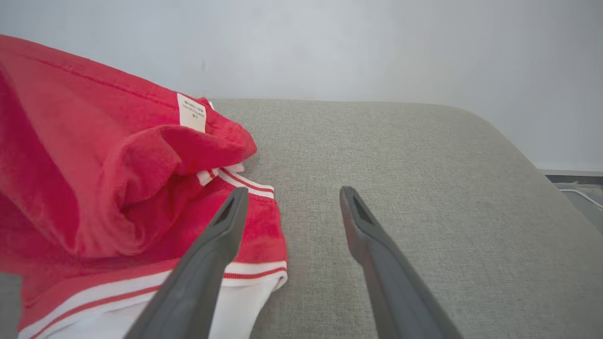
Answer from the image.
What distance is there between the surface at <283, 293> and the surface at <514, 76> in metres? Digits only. 0.674
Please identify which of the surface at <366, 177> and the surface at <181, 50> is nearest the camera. surface at <366, 177>
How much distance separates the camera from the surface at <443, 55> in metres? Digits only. 0.481
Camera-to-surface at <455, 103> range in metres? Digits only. 0.549
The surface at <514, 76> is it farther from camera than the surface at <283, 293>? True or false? True.
